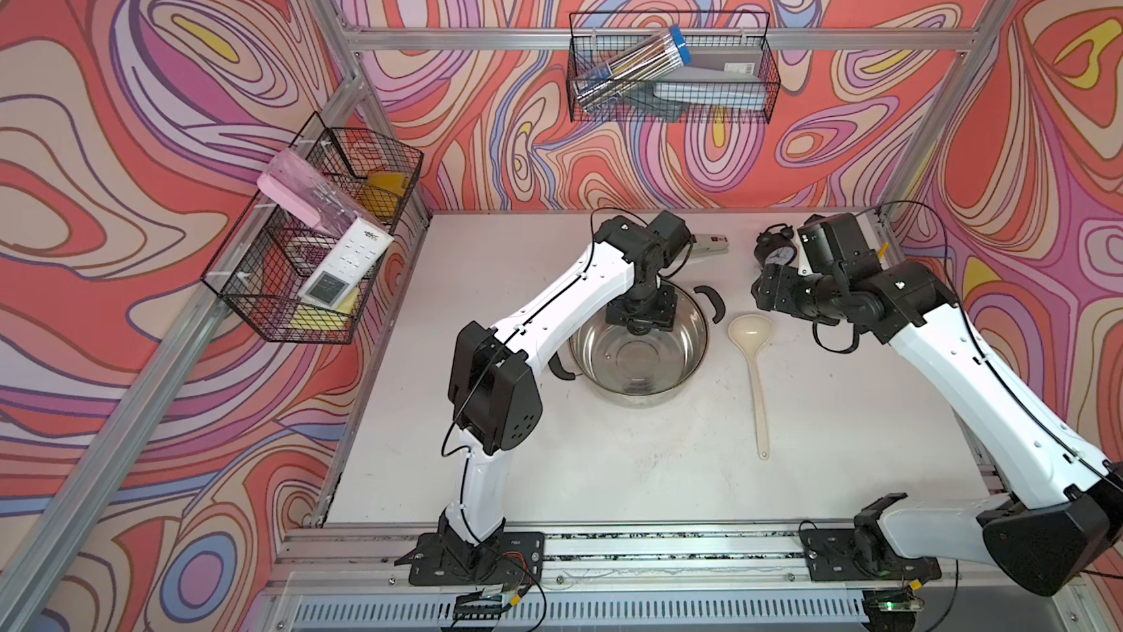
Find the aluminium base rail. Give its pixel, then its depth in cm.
(641, 575), 73.7 cm
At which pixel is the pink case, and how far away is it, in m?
(324, 200), 0.734 m
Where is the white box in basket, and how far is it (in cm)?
(725, 76), 90.0 cm
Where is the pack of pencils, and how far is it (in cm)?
(668, 51), 79.0 cm
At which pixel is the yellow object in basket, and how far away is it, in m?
(381, 193), 0.790 m
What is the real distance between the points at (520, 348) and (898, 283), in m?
0.39
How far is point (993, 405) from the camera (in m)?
0.43
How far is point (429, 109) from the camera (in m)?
1.04
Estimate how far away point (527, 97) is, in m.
1.03
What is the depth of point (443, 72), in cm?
98.0
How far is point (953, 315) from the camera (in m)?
0.48
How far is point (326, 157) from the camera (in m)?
0.82
